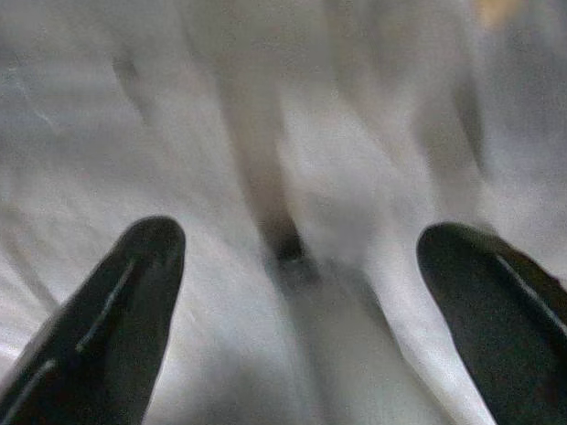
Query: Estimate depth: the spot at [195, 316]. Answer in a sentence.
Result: The distance between the lens and the spot at [195, 316] is 66.9cm.
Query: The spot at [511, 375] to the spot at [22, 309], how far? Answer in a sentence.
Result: A straight line from the spot at [511, 375] to the spot at [22, 309] would be 82.6cm long.
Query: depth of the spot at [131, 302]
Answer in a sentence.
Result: The z-distance from the camera to the spot at [131, 302] is 6.8cm.
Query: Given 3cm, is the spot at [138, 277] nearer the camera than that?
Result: no
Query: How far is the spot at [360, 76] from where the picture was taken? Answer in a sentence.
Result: The distance between the lens and the spot at [360, 76] is 64.5cm.
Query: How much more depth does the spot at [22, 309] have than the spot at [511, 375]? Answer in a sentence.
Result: In this image, the spot at [22, 309] is behind the spot at [511, 375] by roughly 62.3cm.
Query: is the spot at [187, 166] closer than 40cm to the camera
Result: no
